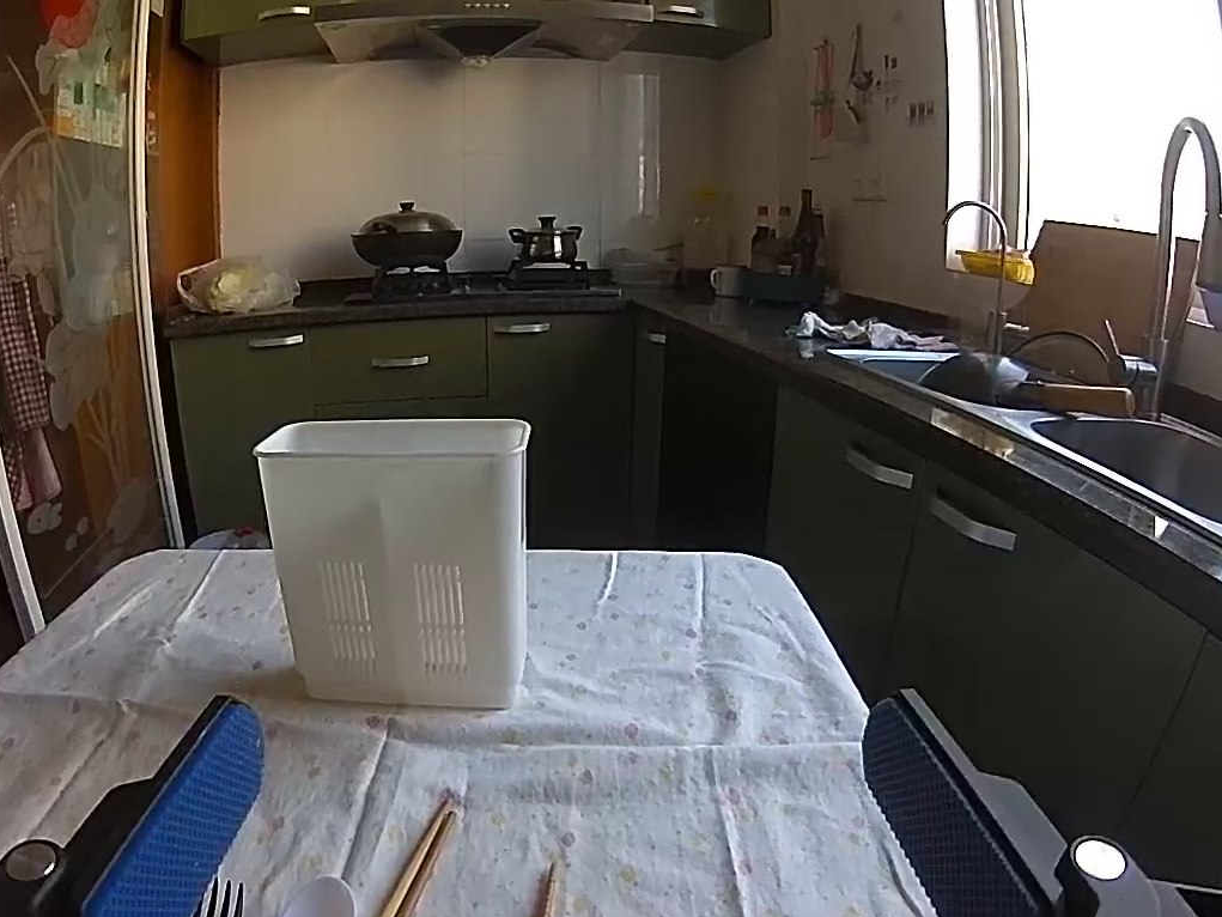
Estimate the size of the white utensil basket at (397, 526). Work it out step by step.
Real span ≈ 16.4 cm
Edges: (392, 420), (392, 702)
Apparent span = 702 - 420 = 282 px
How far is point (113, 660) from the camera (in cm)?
45.0
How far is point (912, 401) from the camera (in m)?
0.815
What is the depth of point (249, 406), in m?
1.874
